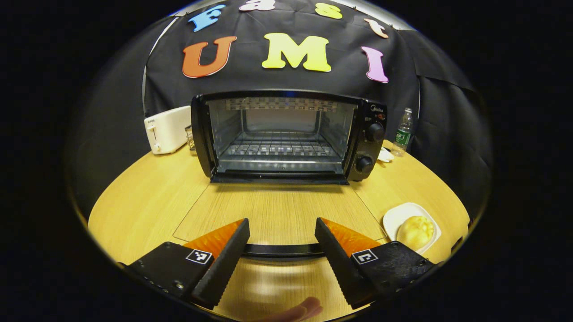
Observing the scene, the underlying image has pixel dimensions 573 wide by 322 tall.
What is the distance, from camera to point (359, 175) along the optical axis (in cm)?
23.9

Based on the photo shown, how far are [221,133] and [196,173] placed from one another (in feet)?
0.416

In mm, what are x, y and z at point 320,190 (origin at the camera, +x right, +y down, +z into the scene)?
(65, 53, 248)

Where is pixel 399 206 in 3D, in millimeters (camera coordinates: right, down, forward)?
(203, 86, 182)

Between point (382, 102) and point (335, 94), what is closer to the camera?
point (335, 94)

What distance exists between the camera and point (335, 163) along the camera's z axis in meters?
0.251

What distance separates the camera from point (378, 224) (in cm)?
16.6

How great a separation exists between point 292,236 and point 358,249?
10.1 centimetres

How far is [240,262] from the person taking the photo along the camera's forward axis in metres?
0.122

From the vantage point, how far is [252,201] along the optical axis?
220 mm

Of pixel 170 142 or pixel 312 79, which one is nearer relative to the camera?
pixel 170 142

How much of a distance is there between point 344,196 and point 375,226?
8.5 centimetres

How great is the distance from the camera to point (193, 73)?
0.433 m

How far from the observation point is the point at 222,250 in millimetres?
77

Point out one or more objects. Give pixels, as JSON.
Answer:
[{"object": "oven", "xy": [287, 133]}, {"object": "door handle", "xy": [282, 250]}]

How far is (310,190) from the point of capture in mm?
249

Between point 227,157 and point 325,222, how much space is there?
0.692ft
